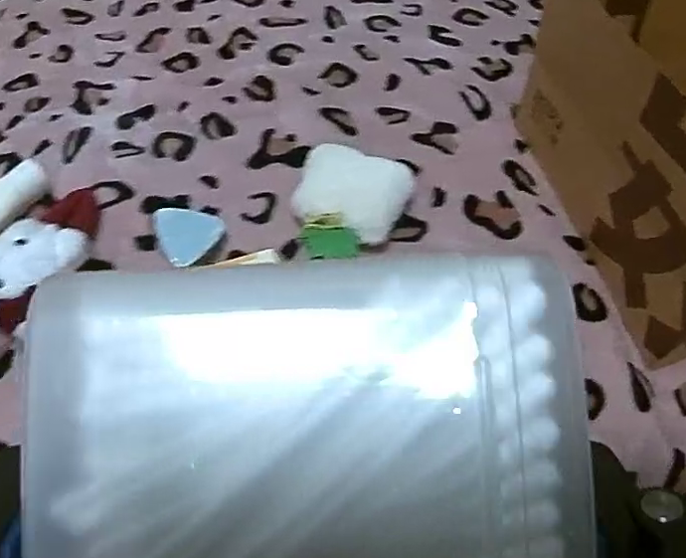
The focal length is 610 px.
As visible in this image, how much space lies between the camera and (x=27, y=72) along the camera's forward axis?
48.4 centimetres

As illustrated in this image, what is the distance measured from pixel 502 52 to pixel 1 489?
1.759ft

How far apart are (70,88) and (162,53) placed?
0.296 feet

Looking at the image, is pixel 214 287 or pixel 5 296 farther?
pixel 5 296

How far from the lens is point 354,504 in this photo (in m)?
0.075

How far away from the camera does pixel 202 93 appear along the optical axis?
1.521 feet

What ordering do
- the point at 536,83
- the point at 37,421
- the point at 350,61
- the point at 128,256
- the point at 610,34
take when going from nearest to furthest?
1. the point at 37,421
2. the point at 610,34
3. the point at 128,256
4. the point at 536,83
5. the point at 350,61

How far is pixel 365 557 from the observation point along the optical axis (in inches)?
2.89

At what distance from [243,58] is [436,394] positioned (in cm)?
47.6

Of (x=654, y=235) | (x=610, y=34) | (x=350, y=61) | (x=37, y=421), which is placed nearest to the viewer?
(x=37, y=421)

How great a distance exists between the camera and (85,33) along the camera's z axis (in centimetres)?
52.5

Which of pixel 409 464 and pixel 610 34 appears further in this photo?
pixel 610 34

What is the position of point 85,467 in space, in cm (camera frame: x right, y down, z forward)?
(-3.4, 2.6, 7.5)

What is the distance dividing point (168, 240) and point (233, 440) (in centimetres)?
29.5

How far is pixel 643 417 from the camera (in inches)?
12.85

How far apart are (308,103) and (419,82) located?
9.6cm

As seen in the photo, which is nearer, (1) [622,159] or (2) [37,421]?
(2) [37,421]

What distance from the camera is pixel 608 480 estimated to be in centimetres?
8.5

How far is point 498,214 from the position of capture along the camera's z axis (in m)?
0.401

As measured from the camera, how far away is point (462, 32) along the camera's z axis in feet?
1.767

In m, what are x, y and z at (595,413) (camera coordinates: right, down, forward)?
(0.145, 0.079, 0.327)

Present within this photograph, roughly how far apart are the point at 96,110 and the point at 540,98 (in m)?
0.347

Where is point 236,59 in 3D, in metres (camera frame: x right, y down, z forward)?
(-0.091, -0.188, 0.497)
